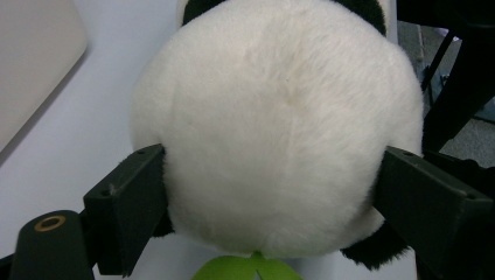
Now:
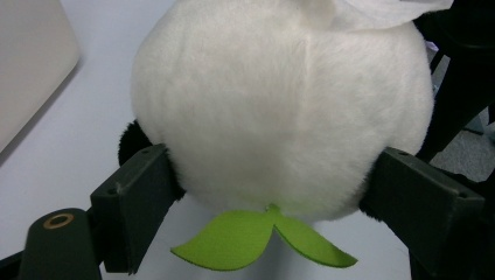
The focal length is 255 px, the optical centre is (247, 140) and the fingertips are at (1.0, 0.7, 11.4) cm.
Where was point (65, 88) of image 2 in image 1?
[74, 76]
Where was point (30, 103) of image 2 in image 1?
[40, 90]
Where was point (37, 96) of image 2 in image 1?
[47, 83]
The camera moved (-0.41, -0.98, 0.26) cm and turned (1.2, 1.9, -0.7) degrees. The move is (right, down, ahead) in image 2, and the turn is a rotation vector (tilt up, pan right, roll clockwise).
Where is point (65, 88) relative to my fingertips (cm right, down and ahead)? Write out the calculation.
Same point in image 1: (74, 76)
Lens distortion: small
Corrected for the turn = (74, 76) rotated by (-1.2, -1.9, 0.7) degrees = (63, 78)
Parallax in y = 78 - 88 = -10 px
Pixels from centre = 78 - 140 = -62 px
Depth = (focal length * move down - pixels from centre * move ahead) / parallax = (255 * (-0.98) - (-62) * 0.26) / (-10) = (-249.9 - (-16.12)) / (-10) = -233.78 / (-10) = 23.4 cm
Right of the camera: about -16.9 cm
Down from the camera: about -4.9 cm
Offset = (right, down, depth) - fingertips = (-16.9, -4.9, 23.4) - (1.0, 0.7, 11.4) = (-17.9, -5.6, 12.0) cm
Would the fingertips close on that exact spot? no
